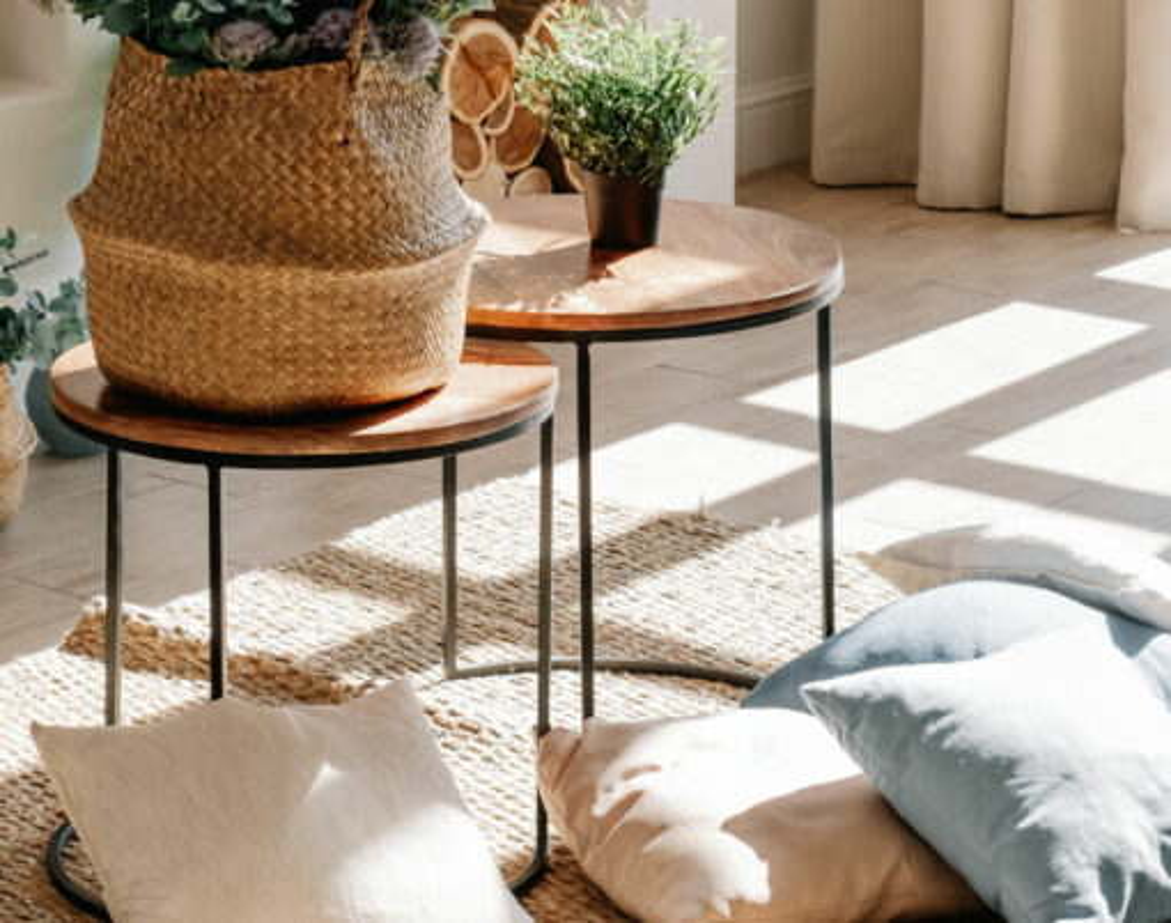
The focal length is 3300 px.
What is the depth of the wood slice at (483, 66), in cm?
603.9
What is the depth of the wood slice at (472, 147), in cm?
611.0
